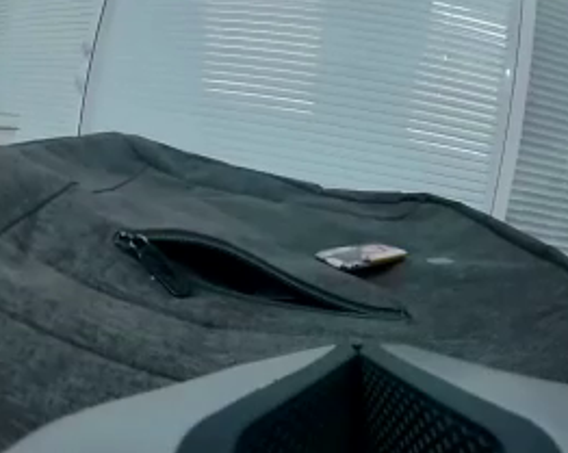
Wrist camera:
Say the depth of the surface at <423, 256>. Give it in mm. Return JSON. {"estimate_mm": 268}
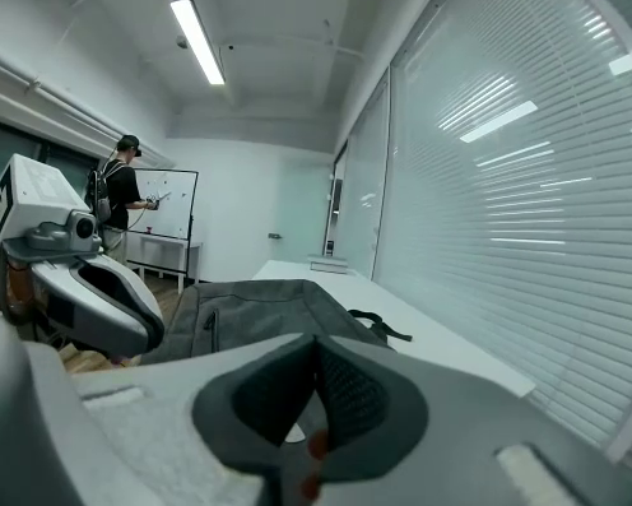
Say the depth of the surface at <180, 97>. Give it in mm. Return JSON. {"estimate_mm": 2513}
